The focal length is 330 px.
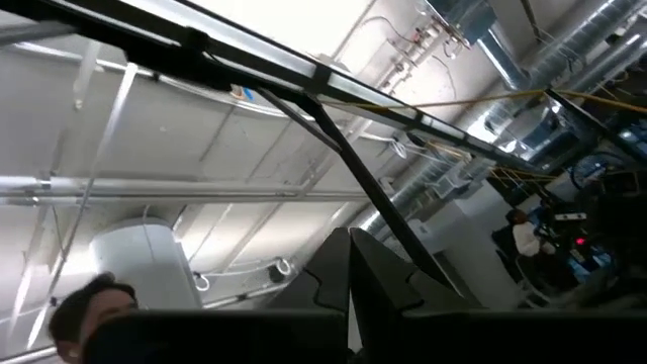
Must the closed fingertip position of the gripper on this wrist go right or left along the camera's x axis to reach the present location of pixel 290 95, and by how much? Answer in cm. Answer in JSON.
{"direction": "left", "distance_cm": 10.4}

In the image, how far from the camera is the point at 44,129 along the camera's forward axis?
1.804m

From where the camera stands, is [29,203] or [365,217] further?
[365,217]

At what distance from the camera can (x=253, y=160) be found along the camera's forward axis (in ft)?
10.620

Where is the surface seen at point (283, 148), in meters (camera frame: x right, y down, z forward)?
(-0.383, -0.367, 3.323)

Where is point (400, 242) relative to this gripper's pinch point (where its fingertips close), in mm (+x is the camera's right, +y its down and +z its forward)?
(197, 132, 745)

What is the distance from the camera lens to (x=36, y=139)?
5.962 ft

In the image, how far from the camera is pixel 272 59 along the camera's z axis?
57.80 inches

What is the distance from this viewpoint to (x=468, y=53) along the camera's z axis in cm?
350.5

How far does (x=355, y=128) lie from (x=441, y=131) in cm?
86.2

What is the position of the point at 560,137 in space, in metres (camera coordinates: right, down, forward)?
(4.458, -0.883, 6.038)

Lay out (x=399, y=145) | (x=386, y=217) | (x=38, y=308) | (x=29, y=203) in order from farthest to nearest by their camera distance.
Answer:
(x=399, y=145)
(x=38, y=308)
(x=29, y=203)
(x=386, y=217)

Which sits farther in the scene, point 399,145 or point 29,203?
point 399,145

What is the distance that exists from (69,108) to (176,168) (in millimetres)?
984

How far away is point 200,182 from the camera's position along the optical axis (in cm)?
300.4

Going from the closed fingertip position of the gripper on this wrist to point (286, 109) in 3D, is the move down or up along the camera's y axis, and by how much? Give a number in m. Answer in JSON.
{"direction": "up", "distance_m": 0.234}

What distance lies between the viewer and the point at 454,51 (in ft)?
10.079

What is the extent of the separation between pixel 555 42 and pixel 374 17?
3.116 meters

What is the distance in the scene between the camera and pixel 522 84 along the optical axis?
451.1 centimetres

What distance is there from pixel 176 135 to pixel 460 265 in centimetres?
479.7

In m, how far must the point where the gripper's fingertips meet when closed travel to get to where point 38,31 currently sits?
0.675

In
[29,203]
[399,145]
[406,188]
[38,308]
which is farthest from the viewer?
[406,188]

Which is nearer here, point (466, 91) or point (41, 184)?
point (41, 184)

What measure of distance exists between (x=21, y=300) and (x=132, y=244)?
3.435 feet

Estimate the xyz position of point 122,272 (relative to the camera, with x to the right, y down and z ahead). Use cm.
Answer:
(-158.3, 70.3, 258.9)

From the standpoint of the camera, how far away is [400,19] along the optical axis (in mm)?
2827

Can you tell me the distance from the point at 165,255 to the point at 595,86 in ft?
21.168
